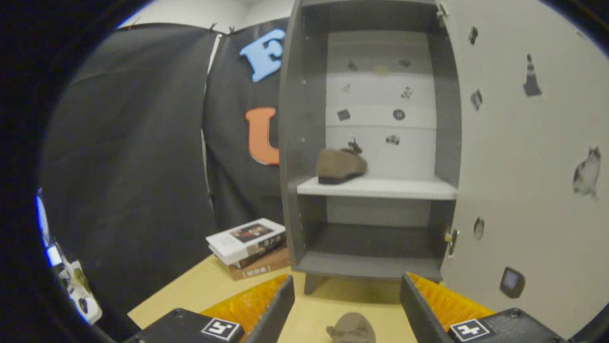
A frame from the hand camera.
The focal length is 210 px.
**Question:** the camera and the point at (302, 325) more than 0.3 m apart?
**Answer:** yes

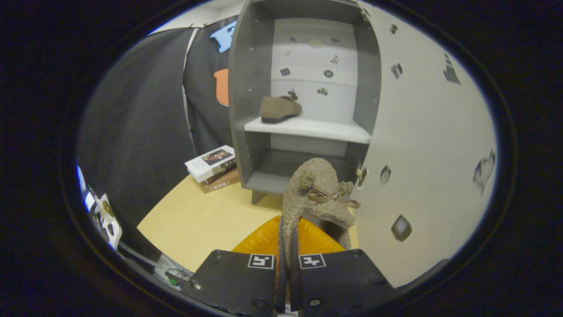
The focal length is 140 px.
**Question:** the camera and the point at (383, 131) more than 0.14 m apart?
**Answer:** yes

